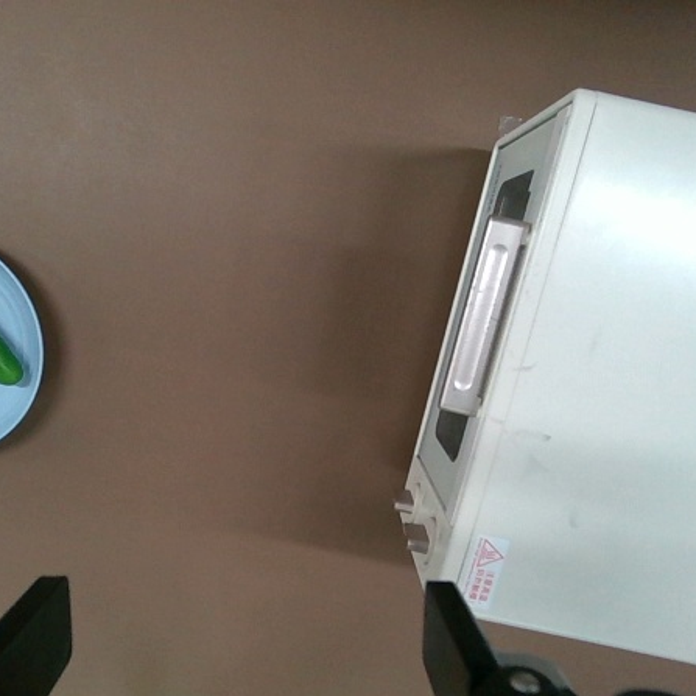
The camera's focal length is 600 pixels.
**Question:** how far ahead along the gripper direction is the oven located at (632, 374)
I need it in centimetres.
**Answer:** 23.9 cm from the fingertips.

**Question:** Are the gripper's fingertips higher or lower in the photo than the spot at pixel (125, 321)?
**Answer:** In the photo, the gripper's fingertips appear lower than the spot at pixel (125, 321).

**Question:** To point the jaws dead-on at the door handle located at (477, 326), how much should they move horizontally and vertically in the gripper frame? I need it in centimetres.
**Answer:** It's 12.9 cm right and 5.4 cm up in the gripper's frame.

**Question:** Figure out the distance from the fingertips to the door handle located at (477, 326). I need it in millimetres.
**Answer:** roughly 292 mm

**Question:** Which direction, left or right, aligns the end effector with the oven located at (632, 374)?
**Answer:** Right, judging by the image.

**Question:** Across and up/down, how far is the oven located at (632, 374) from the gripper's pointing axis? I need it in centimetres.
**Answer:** To center the oven located at (632, 374) on the tool axis, the gripper moves 22.7 cm right and 2.3 cm up.

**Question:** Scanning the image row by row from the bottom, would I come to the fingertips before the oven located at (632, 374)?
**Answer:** Yes.

